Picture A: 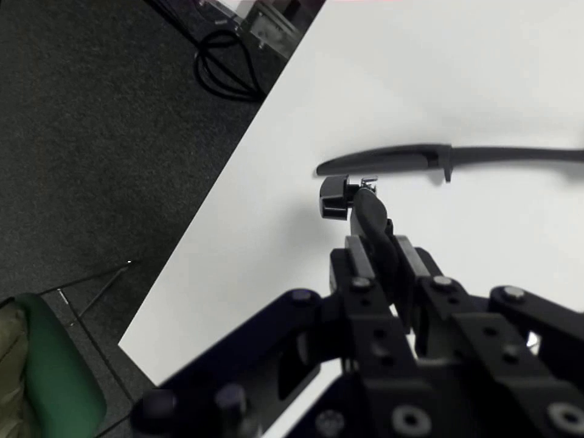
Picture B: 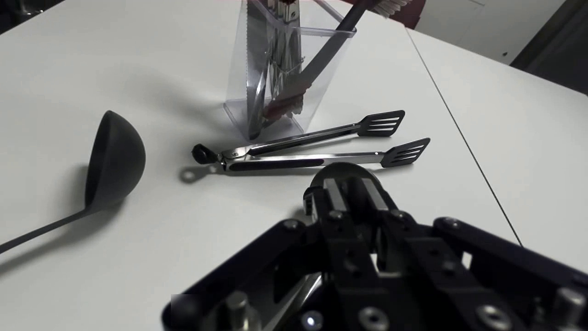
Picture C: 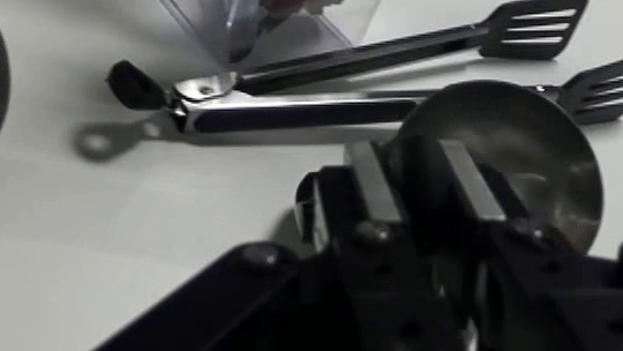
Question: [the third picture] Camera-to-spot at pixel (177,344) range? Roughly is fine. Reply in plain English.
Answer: 4 in, roughly.

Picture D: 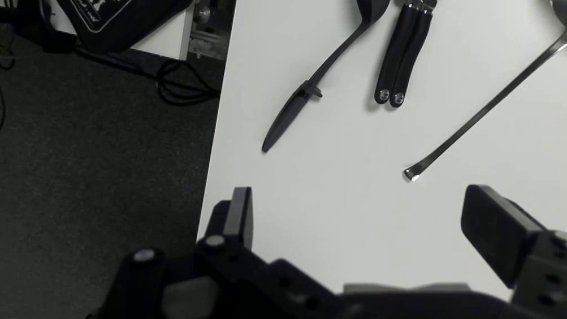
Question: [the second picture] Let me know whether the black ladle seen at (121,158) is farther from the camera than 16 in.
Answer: no

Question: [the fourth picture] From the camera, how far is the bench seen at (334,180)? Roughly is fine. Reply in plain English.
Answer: It's roughly 24 in from the lens.

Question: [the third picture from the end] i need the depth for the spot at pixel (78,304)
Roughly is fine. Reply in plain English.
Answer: Estimated at 9 in.

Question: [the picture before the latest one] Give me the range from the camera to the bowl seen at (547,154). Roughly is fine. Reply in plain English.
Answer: Close to 13 in.

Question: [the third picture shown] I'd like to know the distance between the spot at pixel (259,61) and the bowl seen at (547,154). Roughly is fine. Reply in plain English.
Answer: ~6 in

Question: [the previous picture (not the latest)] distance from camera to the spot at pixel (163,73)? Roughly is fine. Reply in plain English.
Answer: About 15 in.

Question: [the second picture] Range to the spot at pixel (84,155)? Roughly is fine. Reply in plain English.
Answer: It's 13 in away.

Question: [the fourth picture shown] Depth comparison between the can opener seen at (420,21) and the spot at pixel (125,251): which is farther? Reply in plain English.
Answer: The spot at pixel (125,251), it's more distant.

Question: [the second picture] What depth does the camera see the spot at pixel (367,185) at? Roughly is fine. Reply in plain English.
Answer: 6 in or so.

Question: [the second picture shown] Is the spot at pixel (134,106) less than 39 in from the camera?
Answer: yes

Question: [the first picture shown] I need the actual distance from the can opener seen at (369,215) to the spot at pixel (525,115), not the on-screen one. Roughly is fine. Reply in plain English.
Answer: Estimated: 11 in.

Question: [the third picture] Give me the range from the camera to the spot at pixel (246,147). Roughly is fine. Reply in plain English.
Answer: 14 in.

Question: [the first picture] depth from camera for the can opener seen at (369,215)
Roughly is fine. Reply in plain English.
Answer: 7 in or so.

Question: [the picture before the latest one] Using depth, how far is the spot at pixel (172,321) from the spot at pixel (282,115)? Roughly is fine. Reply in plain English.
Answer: It comes to 10 in.

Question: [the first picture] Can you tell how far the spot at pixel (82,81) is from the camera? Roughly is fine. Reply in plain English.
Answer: Approximately 61 in.

